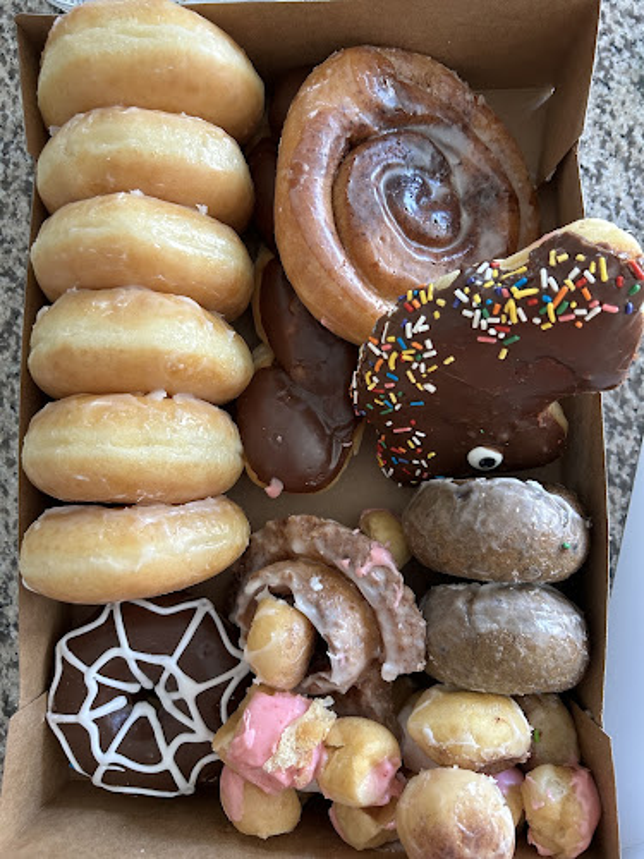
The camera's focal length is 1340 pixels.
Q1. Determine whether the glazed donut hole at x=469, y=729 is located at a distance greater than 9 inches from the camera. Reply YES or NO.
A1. YES

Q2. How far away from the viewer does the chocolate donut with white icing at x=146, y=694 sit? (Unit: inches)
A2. 23.2 inches

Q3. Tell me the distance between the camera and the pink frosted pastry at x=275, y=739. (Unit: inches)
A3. 20.9 inches

